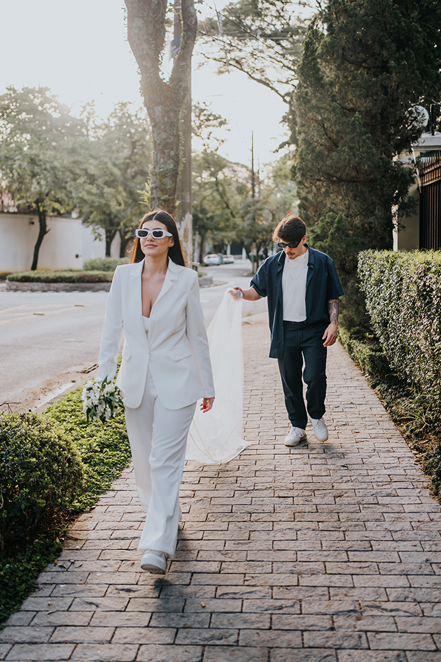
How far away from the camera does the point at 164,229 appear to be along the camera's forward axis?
365cm

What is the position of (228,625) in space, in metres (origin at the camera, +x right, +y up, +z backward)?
(0.04, -1.35, -2.94)

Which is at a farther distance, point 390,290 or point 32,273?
point 32,273

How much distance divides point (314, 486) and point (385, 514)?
64 centimetres

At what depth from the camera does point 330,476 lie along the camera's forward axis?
4.89 metres

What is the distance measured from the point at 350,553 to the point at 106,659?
1.52m

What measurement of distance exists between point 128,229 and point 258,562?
41.7 metres

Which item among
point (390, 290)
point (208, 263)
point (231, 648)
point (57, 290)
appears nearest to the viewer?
point (231, 648)

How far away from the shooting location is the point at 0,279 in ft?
116

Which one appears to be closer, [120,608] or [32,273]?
[120,608]

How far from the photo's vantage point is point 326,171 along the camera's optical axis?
33.6 ft

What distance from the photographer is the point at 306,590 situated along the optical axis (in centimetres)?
325

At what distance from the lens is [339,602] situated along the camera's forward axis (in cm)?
312

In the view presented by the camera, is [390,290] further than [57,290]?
No

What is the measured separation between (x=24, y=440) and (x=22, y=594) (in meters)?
0.95

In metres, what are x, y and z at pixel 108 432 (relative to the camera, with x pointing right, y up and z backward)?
(-1.06, -0.96, -6.08)

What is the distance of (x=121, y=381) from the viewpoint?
12.1 ft

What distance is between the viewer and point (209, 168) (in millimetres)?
47375

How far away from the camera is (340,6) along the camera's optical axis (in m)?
9.88

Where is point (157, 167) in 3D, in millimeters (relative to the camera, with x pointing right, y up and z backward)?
(-777, 1994, -7859)

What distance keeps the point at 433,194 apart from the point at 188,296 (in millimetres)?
8882

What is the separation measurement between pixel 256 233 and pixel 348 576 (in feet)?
140

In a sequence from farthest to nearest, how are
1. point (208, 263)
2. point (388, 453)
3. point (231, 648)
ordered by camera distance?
point (208, 263)
point (388, 453)
point (231, 648)
